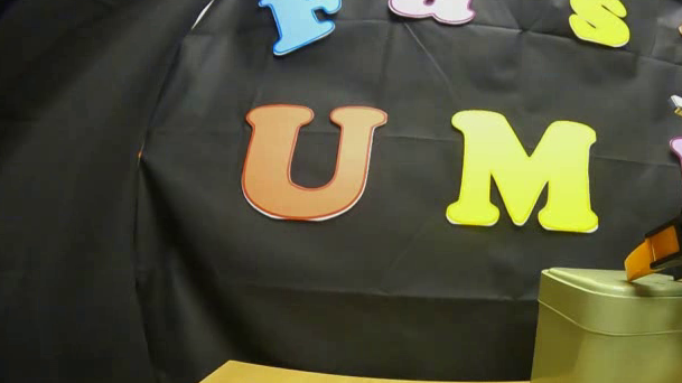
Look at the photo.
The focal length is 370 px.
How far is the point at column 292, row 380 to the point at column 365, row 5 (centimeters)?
They're about 101.0 centimeters apart.

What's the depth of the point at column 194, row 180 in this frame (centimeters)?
I'd estimate 75.4 centimeters.

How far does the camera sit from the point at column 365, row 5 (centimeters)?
86.4 centimeters or so.

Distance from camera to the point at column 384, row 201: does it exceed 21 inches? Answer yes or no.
yes

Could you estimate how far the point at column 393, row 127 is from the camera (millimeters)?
It's about 748 millimeters away.

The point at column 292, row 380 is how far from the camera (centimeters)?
The point at column 292, row 380 sits about 56.0 centimeters away.

